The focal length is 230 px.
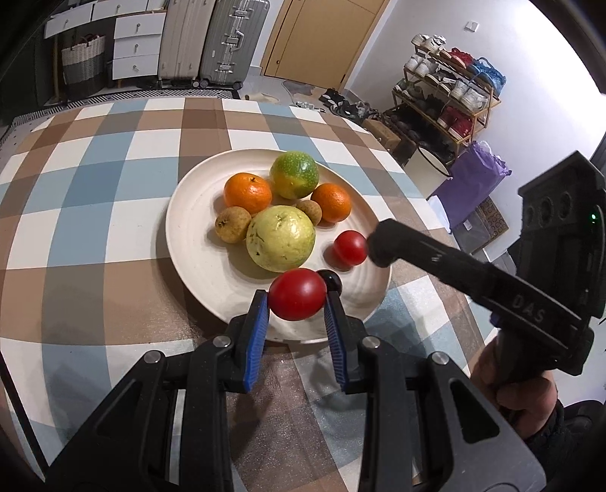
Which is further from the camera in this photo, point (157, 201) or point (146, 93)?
point (146, 93)

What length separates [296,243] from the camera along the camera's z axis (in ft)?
0.582

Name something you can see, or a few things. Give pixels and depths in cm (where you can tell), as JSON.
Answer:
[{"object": "red tomato", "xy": [297, 294]}, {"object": "green citrus", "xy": [294, 174], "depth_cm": 23.6}, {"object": "plate", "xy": [182, 242], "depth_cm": 18.5}, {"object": "checked cloth", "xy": [95, 212]}]

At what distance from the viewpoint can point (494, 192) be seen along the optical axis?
4.082 ft

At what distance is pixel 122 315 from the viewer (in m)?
0.141

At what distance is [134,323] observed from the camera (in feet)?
0.468

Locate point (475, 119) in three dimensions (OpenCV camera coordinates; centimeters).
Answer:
(126.2, -83.2, 111.6)

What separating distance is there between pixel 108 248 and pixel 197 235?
0.093 metres

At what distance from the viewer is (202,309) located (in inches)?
6.82

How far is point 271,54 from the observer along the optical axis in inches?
86.33

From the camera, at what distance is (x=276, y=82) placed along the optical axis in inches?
90.31

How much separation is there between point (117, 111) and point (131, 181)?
0.219 metres

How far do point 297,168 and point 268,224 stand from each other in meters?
0.089

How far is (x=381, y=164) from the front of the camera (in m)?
0.448

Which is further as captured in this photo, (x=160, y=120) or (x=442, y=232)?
(x=442, y=232)

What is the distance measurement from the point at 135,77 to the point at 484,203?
3.094 meters

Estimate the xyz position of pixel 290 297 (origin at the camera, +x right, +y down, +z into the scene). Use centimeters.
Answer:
(-0.3, 2.8, 10.5)

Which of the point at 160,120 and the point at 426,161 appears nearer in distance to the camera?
the point at 160,120
